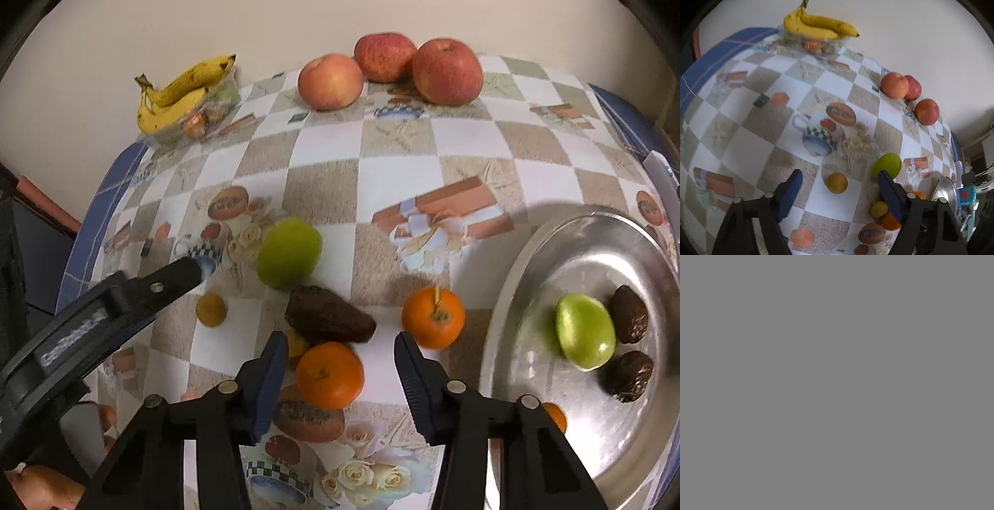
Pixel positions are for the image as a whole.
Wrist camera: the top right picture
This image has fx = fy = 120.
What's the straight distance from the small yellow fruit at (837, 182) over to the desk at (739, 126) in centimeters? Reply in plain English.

The 3D distance between the small yellow fruit at (837, 182) and the desk at (739, 126) comes to 15.9 centimetres.

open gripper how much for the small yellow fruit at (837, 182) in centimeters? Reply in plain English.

The breadth of the small yellow fruit at (837, 182) is about 2.5 centimetres.

